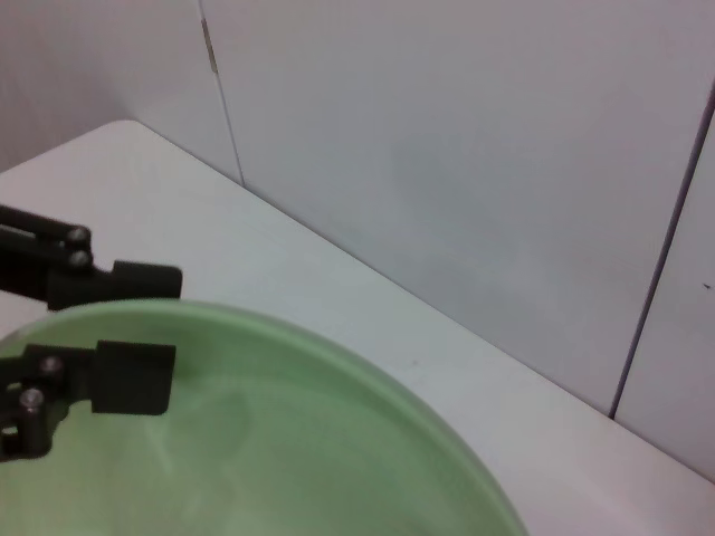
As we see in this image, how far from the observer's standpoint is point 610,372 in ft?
1.39

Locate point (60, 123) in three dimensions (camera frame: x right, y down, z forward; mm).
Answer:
(-418, -201, 939)

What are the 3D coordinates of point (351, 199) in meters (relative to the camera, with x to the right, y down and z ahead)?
(-0.011, -0.055, 0.527)

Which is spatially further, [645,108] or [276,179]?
[276,179]

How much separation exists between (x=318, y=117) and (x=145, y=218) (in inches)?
8.91

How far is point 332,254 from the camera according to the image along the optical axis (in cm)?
58.0

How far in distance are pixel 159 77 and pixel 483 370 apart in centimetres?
41.7

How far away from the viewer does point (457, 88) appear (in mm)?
382

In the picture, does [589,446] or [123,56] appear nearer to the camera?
[589,446]

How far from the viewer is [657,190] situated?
32.7 centimetres

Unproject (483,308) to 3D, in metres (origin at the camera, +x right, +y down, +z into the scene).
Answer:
(0.084, 0.028, 0.481)

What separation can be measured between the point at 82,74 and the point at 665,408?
27.77 inches

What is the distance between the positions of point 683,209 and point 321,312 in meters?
0.28

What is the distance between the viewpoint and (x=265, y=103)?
1.782 feet

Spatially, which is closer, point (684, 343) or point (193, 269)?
point (684, 343)

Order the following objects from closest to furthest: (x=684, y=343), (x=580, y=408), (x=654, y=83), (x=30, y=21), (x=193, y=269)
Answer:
1. (x=654, y=83)
2. (x=684, y=343)
3. (x=580, y=408)
4. (x=193, y=269)
5. (x=30, y=21)

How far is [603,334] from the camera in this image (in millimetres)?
408

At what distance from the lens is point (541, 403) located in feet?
1.50

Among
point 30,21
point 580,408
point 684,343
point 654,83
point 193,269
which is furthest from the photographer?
point 30,21

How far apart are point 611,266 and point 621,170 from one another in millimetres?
61

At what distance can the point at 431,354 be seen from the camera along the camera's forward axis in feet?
1.62

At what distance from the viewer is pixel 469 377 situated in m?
0.48

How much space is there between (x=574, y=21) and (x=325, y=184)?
0.27 metres
